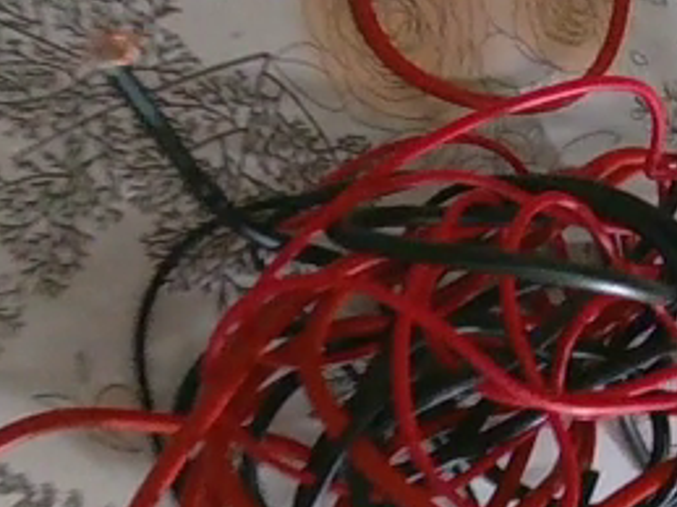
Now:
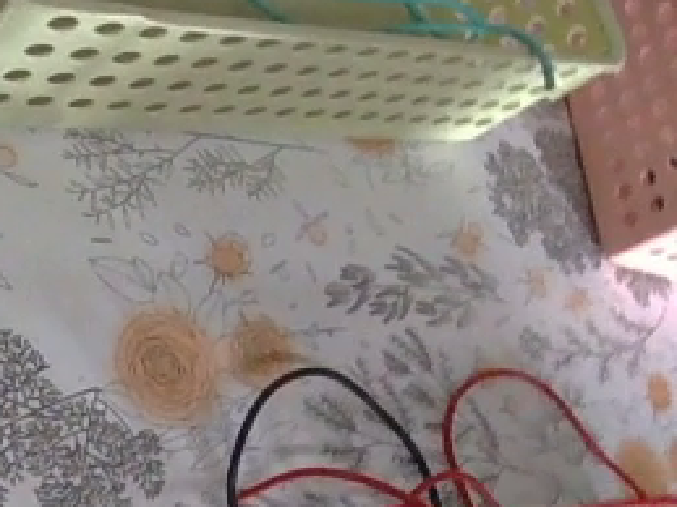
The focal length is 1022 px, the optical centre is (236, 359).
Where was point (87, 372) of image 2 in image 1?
[250, 23]
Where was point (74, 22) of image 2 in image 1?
out of view
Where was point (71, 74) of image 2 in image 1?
out of view
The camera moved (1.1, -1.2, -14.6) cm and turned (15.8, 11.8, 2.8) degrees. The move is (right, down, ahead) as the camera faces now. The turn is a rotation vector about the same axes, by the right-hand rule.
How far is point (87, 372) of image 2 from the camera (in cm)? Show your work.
Same point in image 1: (250, 23)
Lens distortion: small
With the camera's turn undone = (250, 23) rotated by (-15.8, -11.8, -2.8) degrees = (31, 318)
Parallax in x = 31 − 87 = -56 px
Pixels from centre = 31 − 236 = -205 px
Depth = (focal length × move right − pixels from centre × move ahead) / parallax = (1022 × 1.1 − (-205) × (-14.6)) / (-56) = (1124.2 − 2993) / (-56) = -1868.8 / (-56) = 33.4 cm
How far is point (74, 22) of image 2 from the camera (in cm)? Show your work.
Same point in image 1: out of view, so can't triangulate
Estimated depth ≈ 28.1 cm
